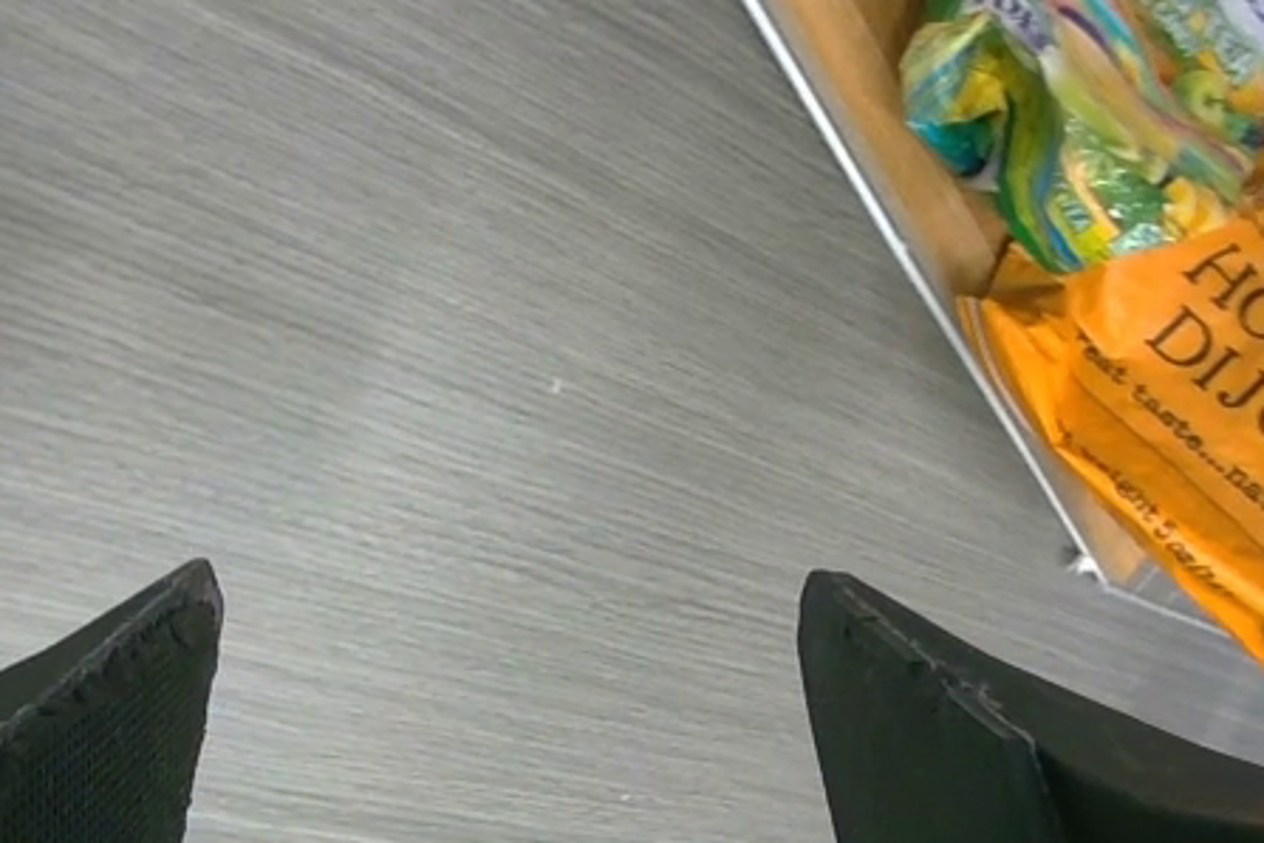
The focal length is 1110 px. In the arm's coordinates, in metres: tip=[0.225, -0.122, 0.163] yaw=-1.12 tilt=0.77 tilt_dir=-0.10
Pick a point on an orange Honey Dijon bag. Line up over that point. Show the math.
Orange Honey Dijon bag: pixel (1251, 425)
Going straight down, the gripper lands at: (253, 404)
Error right in the picture ≈ 0.298 m
Error up in the picture ≈ -0.020 m
Picture right, in the arm's axes = (cos(yaw), sin(yaw)) = (cos(-1.12), sin(-1.12)) = (0.436, -0.900)
Picture up, in the arm's axes = (-sin(yaw), cos(yaw)) = (0.900, 0.436)
Move = error right × picture right + error up × picture up = 0.298 × (0.436, -0.900) + (-0.020) × (0.900, 0.436) = (0.112, -0.277) m
New position = tip + move = (0.225, -0.122) + (0.112, -0.277) = (0.337, -0.399) m
Distance to move = √(0.112² + (-0.277)²) = 0.299 m
Lined up before the move (within 0.02 m)? 0.299 ≥ 0.02, so no
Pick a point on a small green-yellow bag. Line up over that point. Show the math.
Small green-yellow bag: pixel (1081, 43)
Going straight down, the gripper lands at: (253, 404)
Error right in the picture ≈ 0.205 m
Error up in the picture ≈ 0.091 m
Picture right, in the arm's axes = (cos(yaw), sin(yaw)) = (cos(-1.12), sin(-1.12)) = (0.436, -0.900)
Picture up, in the arm's axes = (-sin(yaw), cos(yaw)) = (0.900, 0.436)
Move = error right × picture right + error up × picture up = 0.205 × (0.436, -0.900) + 0.091 × (0.900, 0.436) = (0.171, -0.145) m
New position = tip + move = (0.225, -0.122) + (0.171, -0.145) = (0.396, -0.267) m
Distance to move = √(0.171² + (-0.145)²) = 0.224 m
Lined up before the move (within 0.02 m)? 0.224 ≥ 0.02, so no
